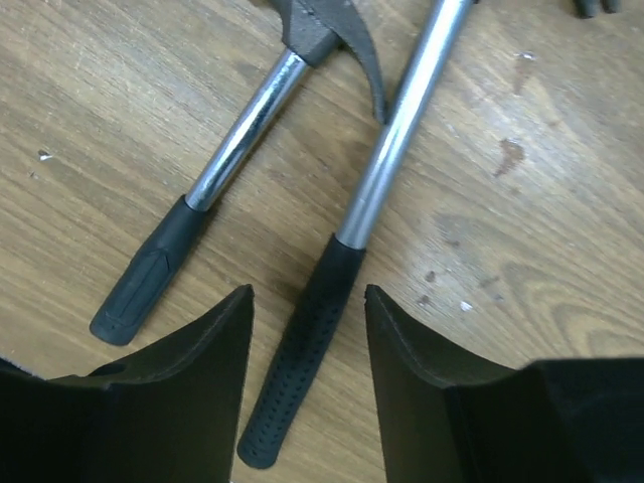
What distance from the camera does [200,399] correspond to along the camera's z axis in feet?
0.280

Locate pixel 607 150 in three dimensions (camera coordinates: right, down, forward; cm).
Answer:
(10.1, -3.3, 13.9)

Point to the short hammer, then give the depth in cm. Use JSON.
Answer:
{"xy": [216, 176], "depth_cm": 14.1}

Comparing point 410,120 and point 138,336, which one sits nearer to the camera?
point 410,120

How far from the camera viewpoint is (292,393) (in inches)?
6.93

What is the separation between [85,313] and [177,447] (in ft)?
0.448

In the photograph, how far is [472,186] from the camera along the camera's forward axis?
147 millimetres

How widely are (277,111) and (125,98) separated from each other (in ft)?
0.190

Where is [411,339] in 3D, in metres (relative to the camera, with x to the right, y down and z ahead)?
(0.020, 0.022, 0.092)

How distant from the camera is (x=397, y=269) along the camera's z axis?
0.162 meters

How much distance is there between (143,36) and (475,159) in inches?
4.90

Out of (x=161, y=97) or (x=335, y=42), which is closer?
(x=335, y=42)

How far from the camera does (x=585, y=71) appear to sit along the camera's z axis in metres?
0.130

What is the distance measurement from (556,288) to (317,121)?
0.118m

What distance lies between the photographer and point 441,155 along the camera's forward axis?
143 mm

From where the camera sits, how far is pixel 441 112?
138mm

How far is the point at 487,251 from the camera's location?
15.7cm

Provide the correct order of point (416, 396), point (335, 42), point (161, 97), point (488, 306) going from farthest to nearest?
point (488, 306), point (161, 97), point (335, 42), point (416, 396)
